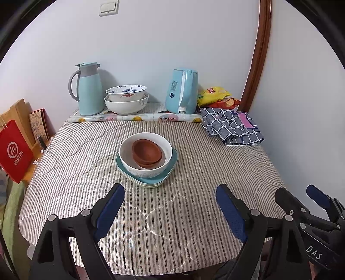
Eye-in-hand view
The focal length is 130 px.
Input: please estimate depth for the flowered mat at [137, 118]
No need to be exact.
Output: 50 cm
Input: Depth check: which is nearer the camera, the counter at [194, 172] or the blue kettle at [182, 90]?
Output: The counter
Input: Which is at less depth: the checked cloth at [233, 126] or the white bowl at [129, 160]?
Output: The white bowl
